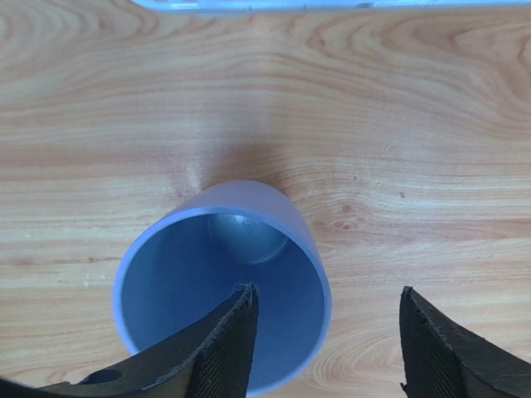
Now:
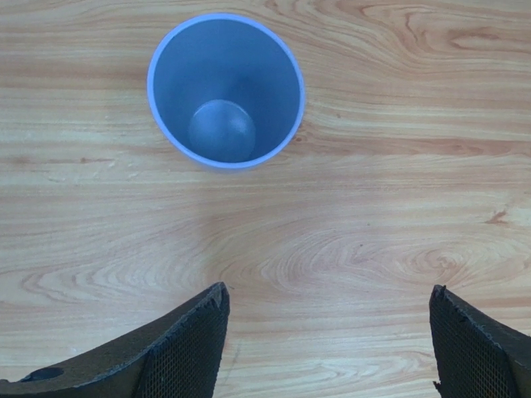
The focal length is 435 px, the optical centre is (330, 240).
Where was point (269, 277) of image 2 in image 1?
[304, 375]
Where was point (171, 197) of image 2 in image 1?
hidden
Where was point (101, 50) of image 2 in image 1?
[94, 127]
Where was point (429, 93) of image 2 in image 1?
out of view
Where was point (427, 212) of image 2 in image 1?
[506, 307]
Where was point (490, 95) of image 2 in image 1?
out of view
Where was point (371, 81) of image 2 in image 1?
[454, 144]
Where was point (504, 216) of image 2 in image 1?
out of view
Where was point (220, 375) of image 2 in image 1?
out of view
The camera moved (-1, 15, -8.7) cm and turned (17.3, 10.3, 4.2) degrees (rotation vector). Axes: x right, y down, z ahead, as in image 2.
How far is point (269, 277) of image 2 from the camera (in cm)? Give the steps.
In image 1: (304, 375)
Lens distortion: small
Corrected for the turn = (304, 375) rotated by (-17.3, -10.3, -4.2) degrees = (230, 552)
Disparity in y = 552 - 277 = 275 px
Pixels from centre = 552 - 240 = 312 px
Depth = (focal length * move down - pixels from centre * move ahead) / disparity = (435 * 15 - 312 * (-8.7)) / 275 = (6525 - (-2714.4)) / 275 = 9239.4 / 275 = 33.6 cm
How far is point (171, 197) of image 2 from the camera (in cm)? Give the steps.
In image 1: hidden, so can't triangulate
Depth by eye ~ 31.3 cm
